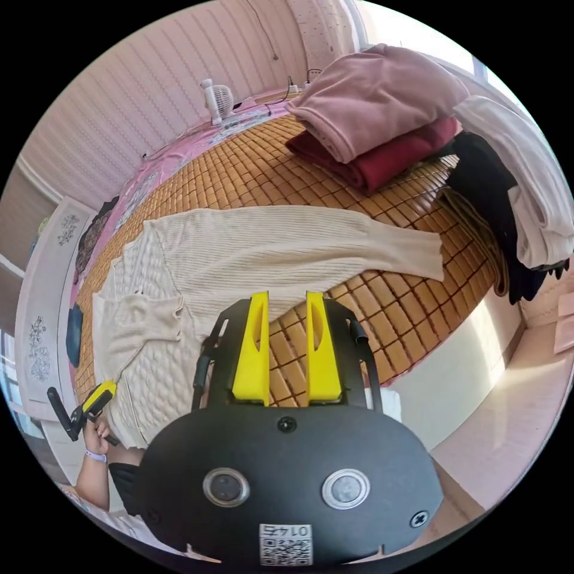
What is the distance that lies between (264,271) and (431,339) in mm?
222

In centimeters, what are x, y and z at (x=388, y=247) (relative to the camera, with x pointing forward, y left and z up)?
(18.4, -12.6, 5.7)

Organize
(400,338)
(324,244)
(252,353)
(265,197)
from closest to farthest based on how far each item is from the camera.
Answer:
(252,353)
(400,338)
(324,244)
(265,197)

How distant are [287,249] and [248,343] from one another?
0.156 metres

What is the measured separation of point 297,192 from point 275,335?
221mm

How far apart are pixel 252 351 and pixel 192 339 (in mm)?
185

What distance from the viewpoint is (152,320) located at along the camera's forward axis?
0.234 meters

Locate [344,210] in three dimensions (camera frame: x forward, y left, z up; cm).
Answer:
(21.1, -7.9, 11.5)

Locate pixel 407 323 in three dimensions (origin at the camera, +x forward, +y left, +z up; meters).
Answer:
(0.159, -0.134, -0.034)

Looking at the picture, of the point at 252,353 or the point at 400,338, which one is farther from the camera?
the point at 400,338

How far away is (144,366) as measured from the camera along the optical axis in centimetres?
21.0

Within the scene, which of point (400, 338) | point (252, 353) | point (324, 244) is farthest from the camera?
point (324, 244)

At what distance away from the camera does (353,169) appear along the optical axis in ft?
0.609

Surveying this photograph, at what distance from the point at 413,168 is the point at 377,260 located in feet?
0.794

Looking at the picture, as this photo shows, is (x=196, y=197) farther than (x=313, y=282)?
Yes

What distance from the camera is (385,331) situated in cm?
16.4

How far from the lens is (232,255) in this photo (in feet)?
0.758

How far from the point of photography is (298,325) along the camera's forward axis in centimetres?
18.8

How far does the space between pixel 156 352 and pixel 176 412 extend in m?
0.102

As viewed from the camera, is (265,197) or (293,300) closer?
(293,300)

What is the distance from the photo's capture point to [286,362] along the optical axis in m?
0.178

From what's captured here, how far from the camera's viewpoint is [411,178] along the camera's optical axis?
0.685 feet

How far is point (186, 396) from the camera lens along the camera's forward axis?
189mm
